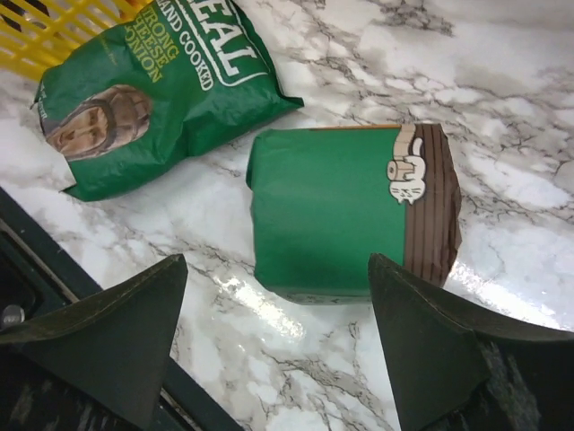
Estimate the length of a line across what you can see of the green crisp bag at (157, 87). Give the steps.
True span ≈ 21.4 cm
Edges: (48, 142), (259, 37)
Apparent span = √((259 - 48)² + (142 - 37)²) = 236 px
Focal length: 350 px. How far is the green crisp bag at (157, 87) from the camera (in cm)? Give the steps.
Distance = focal length · true span / apparent span = 350 · 21.4 / 236 = 31.7 cm
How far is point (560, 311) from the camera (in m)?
0.248
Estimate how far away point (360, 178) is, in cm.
19.7
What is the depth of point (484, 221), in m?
0.270
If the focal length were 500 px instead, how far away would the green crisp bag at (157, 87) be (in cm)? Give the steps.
Distance = focal length · true span / apparent span = 500 · 21.4 / 236 = 45.3 cm
